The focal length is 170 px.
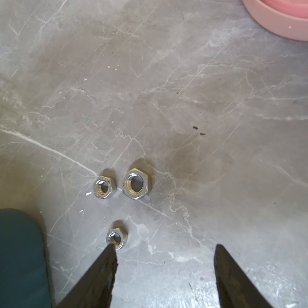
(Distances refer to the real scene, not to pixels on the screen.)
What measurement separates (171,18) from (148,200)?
174mm

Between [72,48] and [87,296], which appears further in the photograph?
[72,48]

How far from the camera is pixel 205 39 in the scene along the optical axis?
16.9 centimetres

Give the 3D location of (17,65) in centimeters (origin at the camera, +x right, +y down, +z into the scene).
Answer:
(-17.0, -10.3, 22.3)

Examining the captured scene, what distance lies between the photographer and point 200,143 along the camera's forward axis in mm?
157

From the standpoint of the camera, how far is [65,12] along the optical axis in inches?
8.51

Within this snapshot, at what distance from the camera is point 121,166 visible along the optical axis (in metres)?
0.173

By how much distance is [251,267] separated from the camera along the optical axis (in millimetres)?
136

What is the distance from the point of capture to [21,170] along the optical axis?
201 millimetres

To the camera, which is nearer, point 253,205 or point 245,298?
point 245,298

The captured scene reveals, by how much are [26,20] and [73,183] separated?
0.211m

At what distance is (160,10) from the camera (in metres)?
0.185

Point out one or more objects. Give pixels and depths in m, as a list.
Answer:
- loose nut (116, 237): 0.163 m
- box (3, 239): 0.146 m

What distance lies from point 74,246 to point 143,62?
0.187m

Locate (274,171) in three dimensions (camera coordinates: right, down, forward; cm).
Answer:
(10.0, 1.4, 14.0)

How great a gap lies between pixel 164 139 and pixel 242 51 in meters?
0.105

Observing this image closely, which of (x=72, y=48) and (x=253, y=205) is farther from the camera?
(x=72, y=48)

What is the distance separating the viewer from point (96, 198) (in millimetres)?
175
